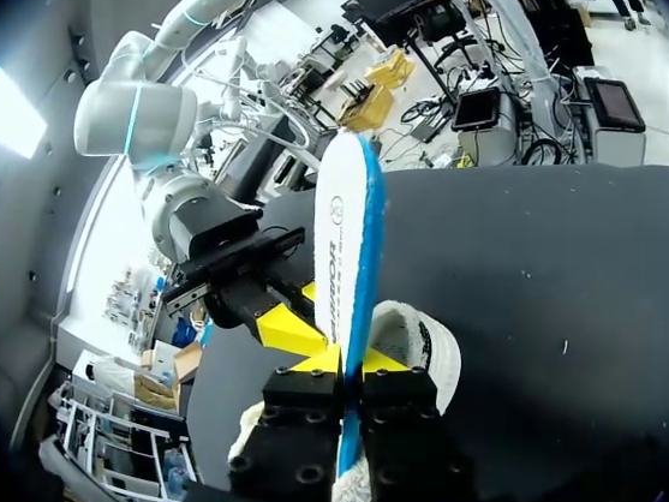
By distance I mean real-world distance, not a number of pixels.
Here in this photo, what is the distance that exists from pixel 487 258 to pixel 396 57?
2.841 metres

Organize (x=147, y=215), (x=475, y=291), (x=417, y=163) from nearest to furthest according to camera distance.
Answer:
(x=475, y=291)
(x=147, y=215)
(x=417, y=163)

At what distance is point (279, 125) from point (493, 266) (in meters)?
1.321

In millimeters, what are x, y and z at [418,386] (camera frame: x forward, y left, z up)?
(73, -27, -45)

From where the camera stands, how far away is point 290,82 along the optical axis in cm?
201.9

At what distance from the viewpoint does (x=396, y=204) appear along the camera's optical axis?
0.267 m

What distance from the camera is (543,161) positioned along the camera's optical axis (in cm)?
69.0

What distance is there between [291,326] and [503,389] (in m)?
0.140

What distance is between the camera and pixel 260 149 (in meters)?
1.200

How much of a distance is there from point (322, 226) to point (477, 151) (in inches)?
38.95

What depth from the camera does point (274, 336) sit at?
13.8 cm

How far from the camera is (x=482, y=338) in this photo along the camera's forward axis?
145 millimetres

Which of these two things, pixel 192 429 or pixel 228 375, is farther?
pixel 192 429

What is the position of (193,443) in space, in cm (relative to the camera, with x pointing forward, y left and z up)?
(42.4, 36.6, -47.9)

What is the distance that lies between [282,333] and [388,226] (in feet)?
0.556

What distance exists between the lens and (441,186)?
23.1cm

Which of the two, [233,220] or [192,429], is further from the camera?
[192,429]

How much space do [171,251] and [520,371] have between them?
0.318 meters

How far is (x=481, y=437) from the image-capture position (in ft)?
0.360

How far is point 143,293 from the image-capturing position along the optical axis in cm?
364.8

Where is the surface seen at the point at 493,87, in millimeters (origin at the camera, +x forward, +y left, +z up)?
(729, -636, 686)

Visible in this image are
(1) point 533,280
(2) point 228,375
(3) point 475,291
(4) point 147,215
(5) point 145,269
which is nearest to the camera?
(1) point 533,280

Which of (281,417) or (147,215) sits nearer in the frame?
(281,417)
